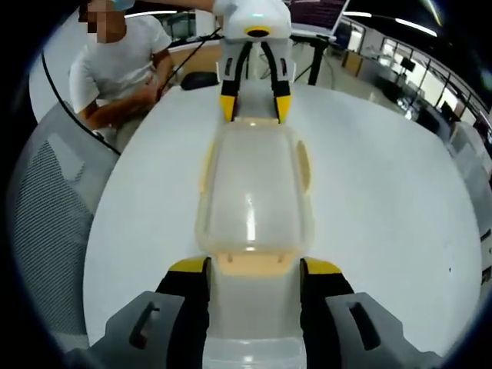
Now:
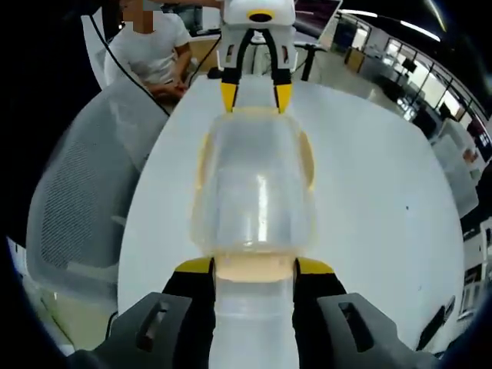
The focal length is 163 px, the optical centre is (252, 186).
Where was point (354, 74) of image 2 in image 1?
[353, 77]
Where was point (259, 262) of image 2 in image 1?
moved
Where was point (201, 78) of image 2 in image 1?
[173, 89]
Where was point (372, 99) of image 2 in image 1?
[373, 101]
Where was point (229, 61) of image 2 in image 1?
moved
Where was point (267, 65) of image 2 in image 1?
[264, 70]
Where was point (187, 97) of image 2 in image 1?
[147, 122]
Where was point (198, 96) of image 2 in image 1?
[161, 119]
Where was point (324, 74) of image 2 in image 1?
[323, 79]
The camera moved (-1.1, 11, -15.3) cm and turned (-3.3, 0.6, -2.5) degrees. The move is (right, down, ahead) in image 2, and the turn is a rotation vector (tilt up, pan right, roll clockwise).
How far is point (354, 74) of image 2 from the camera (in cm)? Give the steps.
In image 1: (353, 77)
Lens distortion: too large to triangulate
Depth by eye ≈ 298.5 cm
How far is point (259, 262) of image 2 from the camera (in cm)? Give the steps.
In image 1: it moved, so can't triangulate
Depth by eye ≈ 11.1 cm
